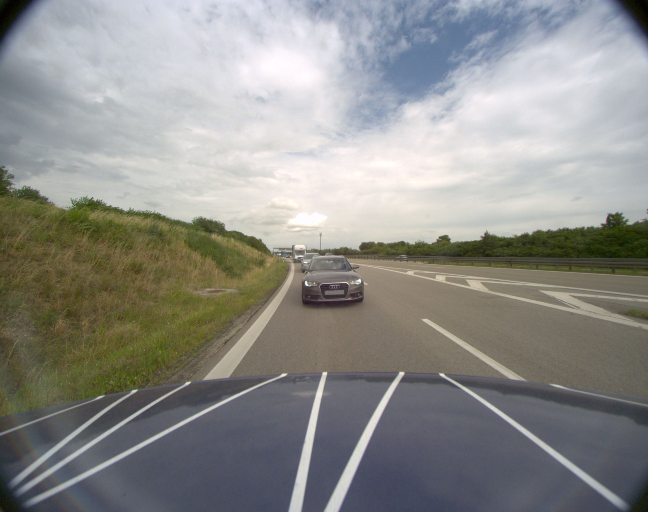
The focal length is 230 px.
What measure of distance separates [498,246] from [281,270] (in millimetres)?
41012

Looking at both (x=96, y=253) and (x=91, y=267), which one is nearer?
(x=91, y=267)

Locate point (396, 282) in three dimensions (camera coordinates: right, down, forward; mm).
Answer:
(3771, 1286, 12035)

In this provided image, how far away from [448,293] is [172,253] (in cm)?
1486

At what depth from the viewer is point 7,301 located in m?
4.92

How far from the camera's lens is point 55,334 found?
15.9 feet

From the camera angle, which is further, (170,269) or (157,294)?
(170,269)

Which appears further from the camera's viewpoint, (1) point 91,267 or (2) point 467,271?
(2) point 467,271

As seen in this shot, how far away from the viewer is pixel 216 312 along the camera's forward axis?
6.81 meters

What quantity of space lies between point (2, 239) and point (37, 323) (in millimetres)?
3999

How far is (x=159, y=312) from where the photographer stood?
709 cm

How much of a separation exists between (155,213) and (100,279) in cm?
2827

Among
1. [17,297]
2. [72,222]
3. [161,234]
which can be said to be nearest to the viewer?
[17,297]

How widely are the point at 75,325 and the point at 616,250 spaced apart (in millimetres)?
45246

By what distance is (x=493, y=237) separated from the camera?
4303 cm

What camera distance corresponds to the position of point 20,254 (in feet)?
21.1

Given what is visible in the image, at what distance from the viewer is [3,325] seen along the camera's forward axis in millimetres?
4589

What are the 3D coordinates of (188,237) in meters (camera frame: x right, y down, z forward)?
(-11.75, -1.76, 19.53)

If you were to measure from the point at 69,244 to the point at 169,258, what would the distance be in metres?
4.53

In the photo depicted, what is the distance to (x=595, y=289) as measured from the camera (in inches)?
341

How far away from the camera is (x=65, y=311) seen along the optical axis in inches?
210

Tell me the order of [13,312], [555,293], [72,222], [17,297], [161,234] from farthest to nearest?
[161,234] > [72,222] > [555,293] > [17,297] > [13,312]

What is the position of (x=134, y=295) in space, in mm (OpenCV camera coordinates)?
(-6347, 1239, 7567)
